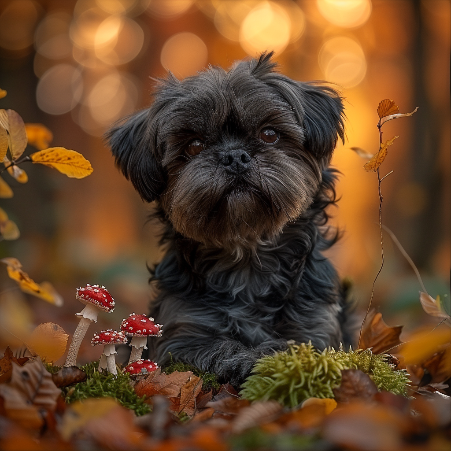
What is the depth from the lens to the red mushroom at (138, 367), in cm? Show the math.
Edges: (125, 372), (155, 362)
Actual span across the line of sight ≈ 16.0 cm
Span in the image = √((155 - 125)² + (372 - 362)²) = 32 px
Focal length ≈ 480 px
Depth = focal length · actual span / span in the image = 480 · 16.0 / 32 = 240.0 cm
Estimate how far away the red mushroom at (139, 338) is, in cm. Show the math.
Edges: (133, 313), (133, 362)
Actual span across the line of sight ≈ 24.3 cm
Span in the image = 362 - 313 = 49 px
Depth = focal length · actual span / span in the image = 480 · 24.3 / 49 = 238.0 cm
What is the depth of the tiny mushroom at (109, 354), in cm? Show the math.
Edges: (112, 329), (112, 373)
Actual span across the line of sight ≈ 21.1 cm
Span in the image = 373 - 329 = 44 px
Depth = focal length · actual span / span in the image = 480 · 21.1 / 44 = 230.2 cm
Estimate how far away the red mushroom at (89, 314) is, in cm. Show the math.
Edges: (87, 284), (74, 365)
Actual span across the line of sight ≈ 40.0 cm
Span in the image = √((87 - 74)² + (365 - 284)²) = 82 px
Depth = focal length · actual span / span in the image = 480 · 40.0 / 82 = 234.1 cm
